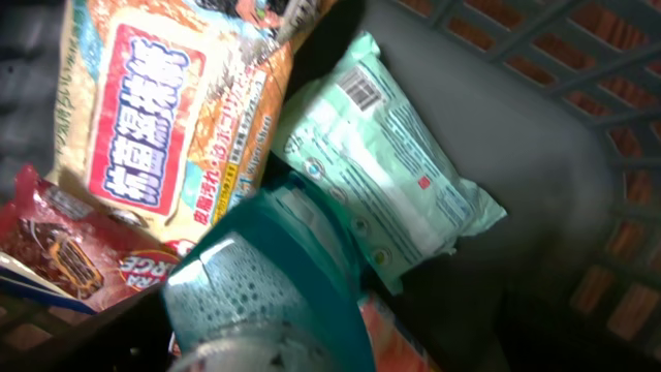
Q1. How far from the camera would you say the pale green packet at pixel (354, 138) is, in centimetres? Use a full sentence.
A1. Relative to the camera, the pale green packet at pixel (354, 138) sits at a depth of 17.3 cm.

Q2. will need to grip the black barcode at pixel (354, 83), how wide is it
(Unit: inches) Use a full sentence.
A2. The true width of the black barcode at pixel (354, 83) is 0.6 in.

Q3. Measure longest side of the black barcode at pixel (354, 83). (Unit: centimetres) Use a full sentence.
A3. Lengthwise, the black barcode at pixel (354, 83) comes in at around 2.2 cm.

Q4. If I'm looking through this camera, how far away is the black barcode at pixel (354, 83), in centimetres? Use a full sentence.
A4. The black barcode at pixel (354, 83) lies at roughly 17.4 cm from the camera.

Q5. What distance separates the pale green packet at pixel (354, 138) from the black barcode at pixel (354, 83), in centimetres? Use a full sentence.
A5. Going straight from the pale green packet at pixel (354, 138) to the black barcode at pixel (354, 83) covers 2.9 cm.

